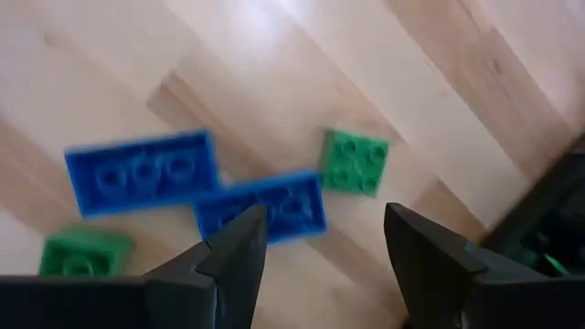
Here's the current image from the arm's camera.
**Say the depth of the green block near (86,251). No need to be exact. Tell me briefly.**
The green block near (86,251) sits 15 cm from the camera.

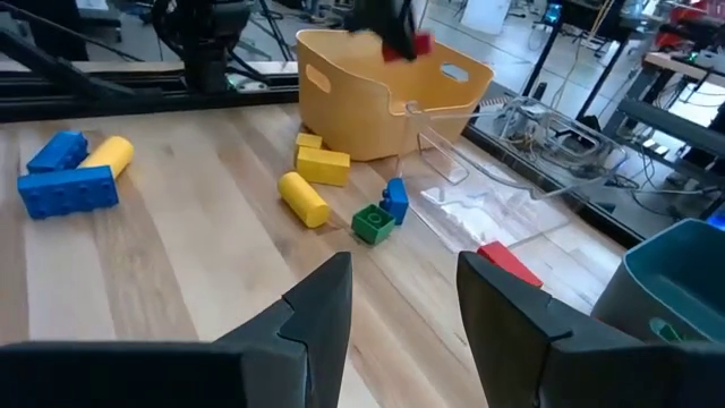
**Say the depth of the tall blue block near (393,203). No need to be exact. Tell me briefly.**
The tall blue block near (393,203) sits 39 cm from the camera.

